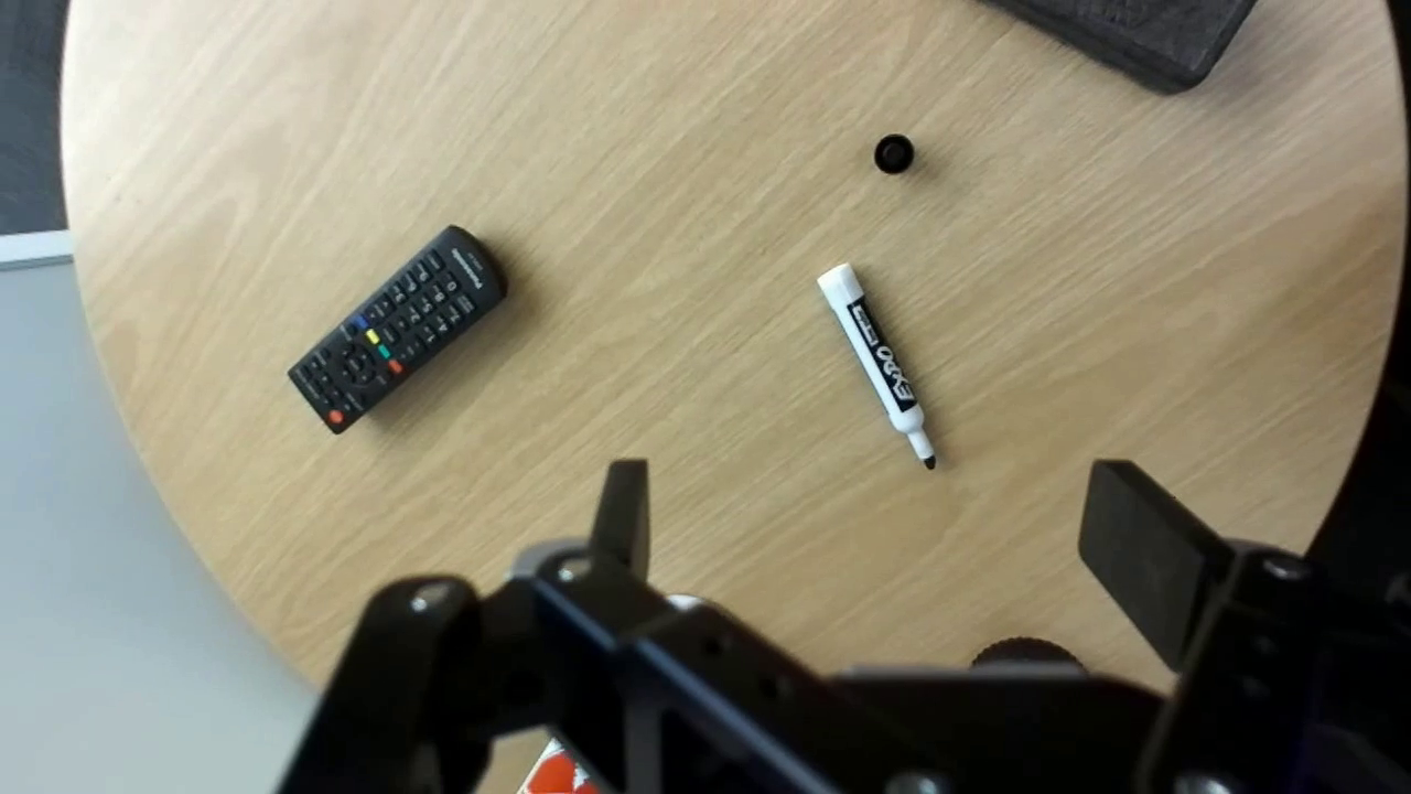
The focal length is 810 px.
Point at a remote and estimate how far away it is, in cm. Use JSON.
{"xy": [398, 330], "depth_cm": 47.1}
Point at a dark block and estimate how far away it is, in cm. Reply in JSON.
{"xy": [1134, 32], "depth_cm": 34.0}
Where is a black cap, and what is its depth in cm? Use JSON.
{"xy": [893, 154], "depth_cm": 37.7}
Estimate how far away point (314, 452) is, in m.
0.55
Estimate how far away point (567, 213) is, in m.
0.46
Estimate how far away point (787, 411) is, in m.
0.46
